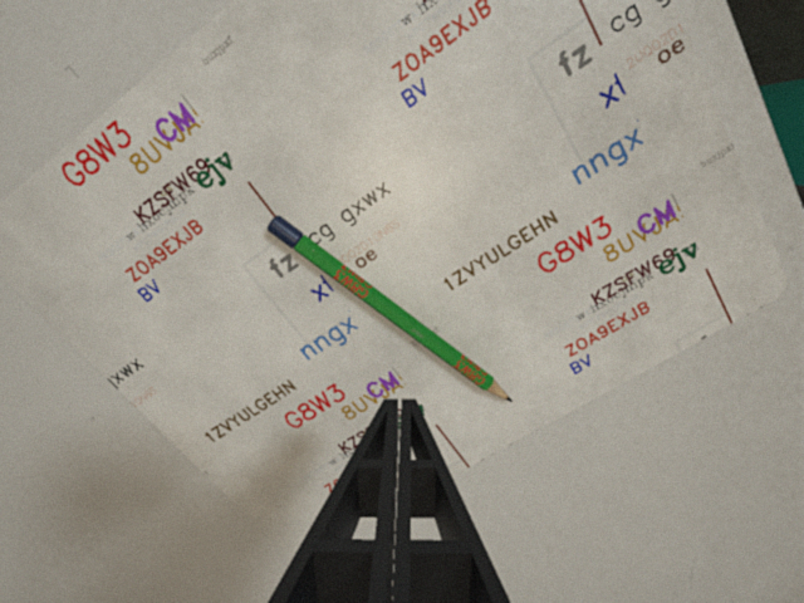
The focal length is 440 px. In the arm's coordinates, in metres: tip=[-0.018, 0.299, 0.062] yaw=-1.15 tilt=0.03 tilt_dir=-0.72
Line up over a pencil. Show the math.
Pencil: at (382, 304)
Going straight down, the gripper lands at: (399, 317)
Gap right in the image ≈ -0.007 m
Gap up in the image ≈ 0.008 m
Image right, in the arm's axes = (cos(yaw), sin(yaw)) = (cos(-1.15), sin(-1.15)) = (0.408, -0.913)
Image up, in the arm's axes = (-sin(yaw), cos(yaw)) = (0.913, 0.408)
Move = gap right × image right + gap up × image up = -0.007 × (0.408, -0.913) + 0.008 × (0.913, 0.408) = (0.004, 0.010) m
New position = tip + move = (-0.018, 0.299) + (0.004, 0.010) = (-0.014, 0.309) m
Distance to move = √(0.004² + 0.010²) = 0.011 m
Lined up before moving (within 0.02 m)? 0.011 < 0.02, so yes
